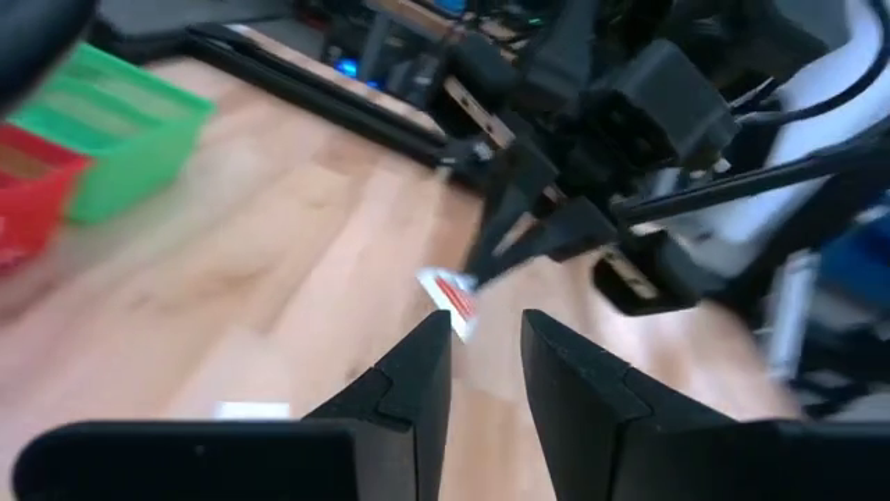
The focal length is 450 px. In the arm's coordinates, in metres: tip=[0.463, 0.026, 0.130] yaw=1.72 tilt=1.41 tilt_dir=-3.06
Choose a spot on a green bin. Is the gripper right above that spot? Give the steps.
Green bin: pixel (106, 110)
Where the gripper would land: below the picture
Gap right in the picture ≈ -0.233 m
Gap up in the picture ≈ 0.236 m
Picture right, in the arm's axes = (cos(yaw), sin(yaw)) = (cos(1.72), sin(1.72)) = (-0.149, 0.989)
Picture up, in the arm's axes = (-sin(yaw), cos(yaw)) = (-0.989, -0.149)
Move = gap right × picture right + gap up × picture up = -0.233 × (-0.149, 0.989) + 0.236 × (-0.989, -0.149) = (-0.199, -0.266) m
Goal = tip + move = (0.463, 0.026) + (-0.199, -0.266) = (0.264, -0.240) m
Distance to move = √((-0.199)² + (-0.266)²) = 0.332 m
Lined up (within 0.02 m)? 0.332 ≥ 0.02, so no
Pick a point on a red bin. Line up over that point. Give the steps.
Red bin: pixel (25, 235)
Where the gripper would land: below the picture
Gap right in the picture ≈ -0.183 m
Gap up in the picture ≈ 0.099 m
Picture right, in the arm's axes = (cos(yaw), sin(yaw)) = (cos(1.72), sin(1.72)) = (-0.149, 0.989)
Picture up, in the arm's axes = (-sin(yaw), cos(yaw)) = (-0.989, -0.149)
Move = gap right × picture right + gap up × picture up = -0.183 × (-0.149, 0.989) + 0.099 × (-0.989, -0.149) = (-0.071, -0.196) m
Goal = tip + move = (0.463, 0.026) + (-0.071, -0.196) = (0.392, -0.170) m
Distance to move = √((-0.071)² + (-0.196)²) = 0.208 m
Already lined up (within 0.02 m)? 0.208 ≥ 0.02, so no
